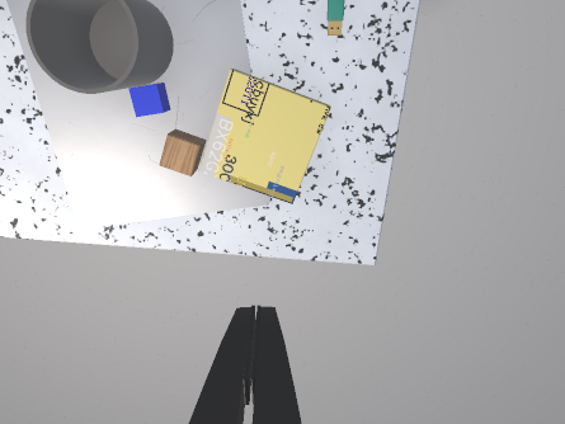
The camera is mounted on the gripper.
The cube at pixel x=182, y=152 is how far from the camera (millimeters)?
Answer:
The distance from the camera to the cube at pixel x=182, y=152 is 383 mm.
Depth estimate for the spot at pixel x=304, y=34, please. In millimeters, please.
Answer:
The z-distance from the camera to the spot at pixel x=304, y=34 is 379 mm.
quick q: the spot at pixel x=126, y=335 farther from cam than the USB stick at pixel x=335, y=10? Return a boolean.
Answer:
True
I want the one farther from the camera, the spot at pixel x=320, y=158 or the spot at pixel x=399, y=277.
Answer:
When the spot at pixel x=320, y=158 and the spot at pixel x=399, y=277 are compared by camera distance, the farther is the spot at pixel x=399, y=277.
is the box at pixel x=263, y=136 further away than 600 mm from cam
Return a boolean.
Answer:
False
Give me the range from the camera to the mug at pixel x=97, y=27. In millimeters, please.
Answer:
The estimated depth of the mug at pixel x=97, y=27 from the camera is 372 mm.
